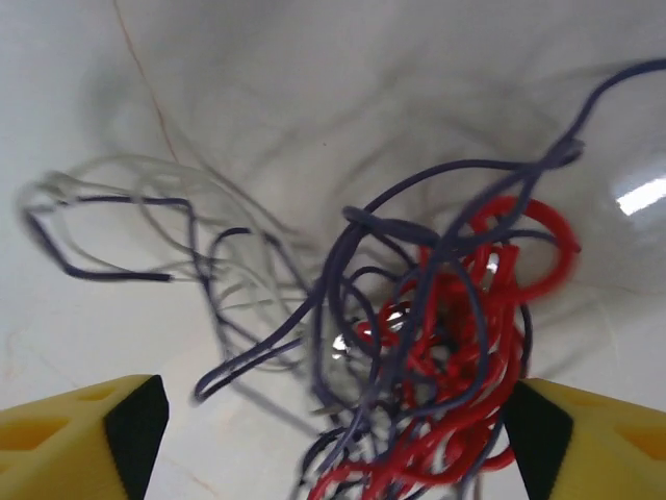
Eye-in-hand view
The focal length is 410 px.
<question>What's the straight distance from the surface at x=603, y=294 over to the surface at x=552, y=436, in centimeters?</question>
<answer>About 4.3 cm, straight-line.</answer>
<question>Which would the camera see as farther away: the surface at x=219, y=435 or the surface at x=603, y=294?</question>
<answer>I'd go with the surface at x=219, y=435.</answer>
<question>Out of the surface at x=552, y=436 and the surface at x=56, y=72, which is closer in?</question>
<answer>The surface at x=552, y=436, it seems.</answer>
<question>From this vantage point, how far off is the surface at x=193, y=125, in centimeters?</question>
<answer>I'd say 10.9 cm.</answer>
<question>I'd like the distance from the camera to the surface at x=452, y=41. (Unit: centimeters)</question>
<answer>Somewhere near 8.5 cm.</answer>
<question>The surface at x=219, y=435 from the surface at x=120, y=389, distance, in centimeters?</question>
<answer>10.3 cm</answer>
